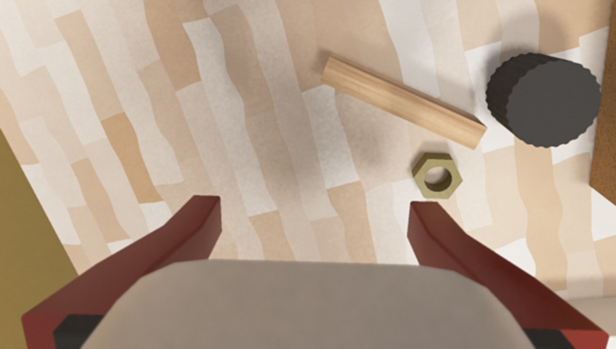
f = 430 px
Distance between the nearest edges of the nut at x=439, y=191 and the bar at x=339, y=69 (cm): 1.0
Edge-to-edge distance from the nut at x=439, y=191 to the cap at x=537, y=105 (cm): 2.5
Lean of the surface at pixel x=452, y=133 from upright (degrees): 90
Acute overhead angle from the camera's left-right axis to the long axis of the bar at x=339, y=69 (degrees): 23
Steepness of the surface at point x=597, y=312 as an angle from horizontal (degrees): 90
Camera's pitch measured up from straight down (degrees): 22
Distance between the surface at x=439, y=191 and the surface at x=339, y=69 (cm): 7.4
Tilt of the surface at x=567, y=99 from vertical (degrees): 90
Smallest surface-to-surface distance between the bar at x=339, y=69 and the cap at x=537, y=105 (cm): 0.6
